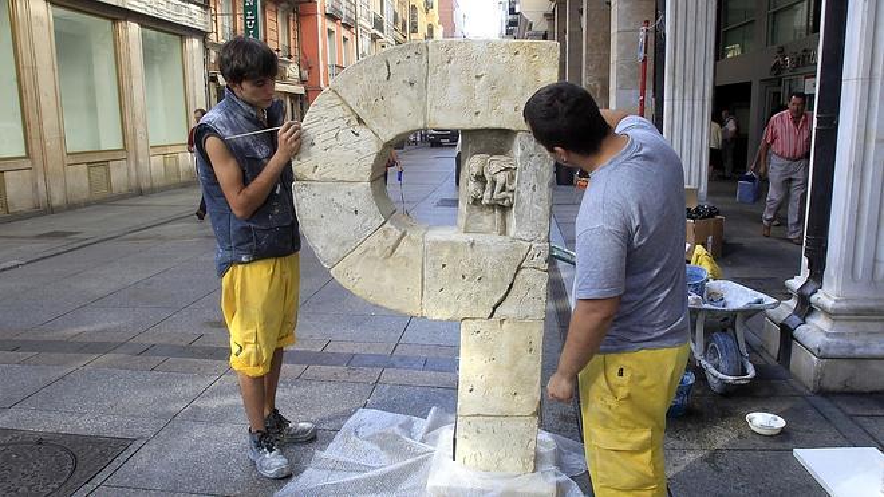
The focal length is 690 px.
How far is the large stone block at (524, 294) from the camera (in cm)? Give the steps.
Edges: (495, 309), (545, 309)
Real span ≈ 19.6 cm
Span in the image = 545 − 495 = 50 px
Distance from the camera = focal length × real span ÷ span in the image = 690 × 19.6 ÷ 50 = 270.5 cm
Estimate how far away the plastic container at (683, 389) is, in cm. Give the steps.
Edges: (690, 369), (672, 417)
Real span ≈ 26.1 cm
Span in the image = √((690 − 672)² + (417 − 369)²) = 51 px
Distance from the camera = focal length × real span ÷ span in the image = 690 × 26.1 ÷ 51 = 353.1 cm
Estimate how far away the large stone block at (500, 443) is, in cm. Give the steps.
Edges: (454, 443), (536, 443)
Real span ≈ 33.7 cm
Span in the image = 536 − 454 = 82 px
Distance from the camera = focal length × real span ÷ span in the image = 690 × 33.7 ÷ 82 = 283.6 cm
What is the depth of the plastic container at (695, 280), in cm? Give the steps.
Edges: (697, 265), (697, 295)
Real span ≈ 16.9 cm
Span in the image = 295 − 265 = 30 px
Distance from the camera = focal length × real span ÷ span in the image = 690 × 16.9 ÷ 30 = 388.7 cm
